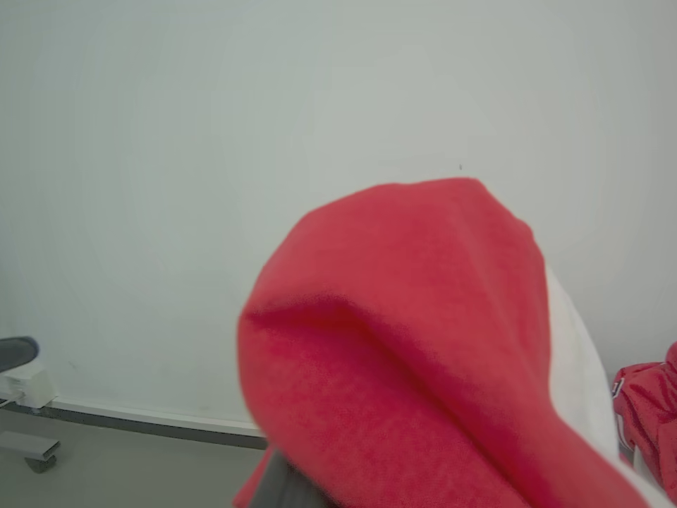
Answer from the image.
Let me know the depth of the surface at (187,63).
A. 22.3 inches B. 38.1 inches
A
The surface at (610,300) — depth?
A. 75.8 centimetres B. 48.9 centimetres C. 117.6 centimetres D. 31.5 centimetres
B
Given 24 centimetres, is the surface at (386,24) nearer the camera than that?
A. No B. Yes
A
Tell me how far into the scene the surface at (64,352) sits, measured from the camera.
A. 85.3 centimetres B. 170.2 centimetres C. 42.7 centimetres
A
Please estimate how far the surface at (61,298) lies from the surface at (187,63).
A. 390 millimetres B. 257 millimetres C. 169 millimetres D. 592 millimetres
D
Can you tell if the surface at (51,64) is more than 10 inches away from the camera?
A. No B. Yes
B
